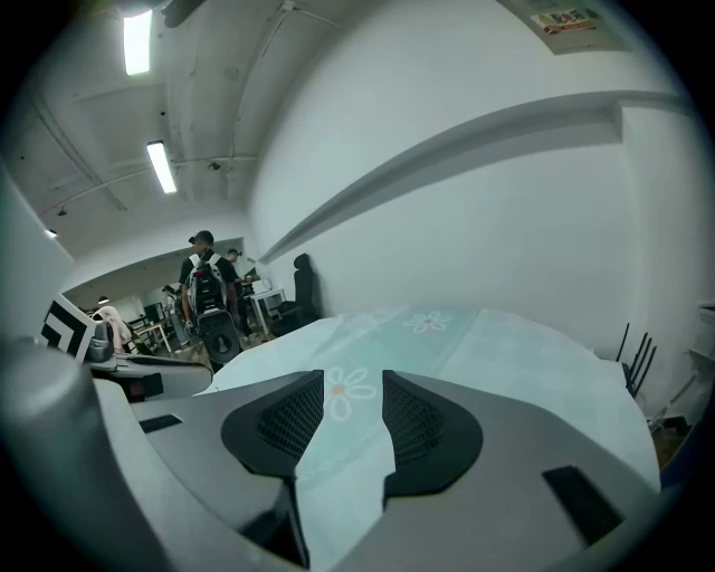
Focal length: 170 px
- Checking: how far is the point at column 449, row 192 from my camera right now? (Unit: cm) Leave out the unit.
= 74.8
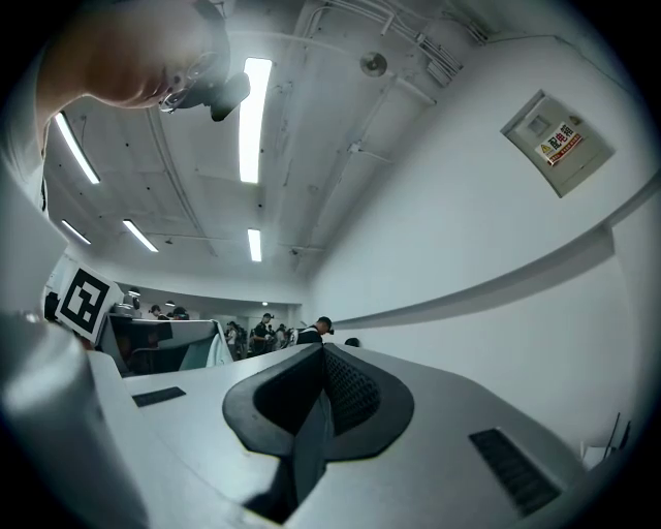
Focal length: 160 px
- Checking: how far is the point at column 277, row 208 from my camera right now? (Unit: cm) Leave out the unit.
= 255.0
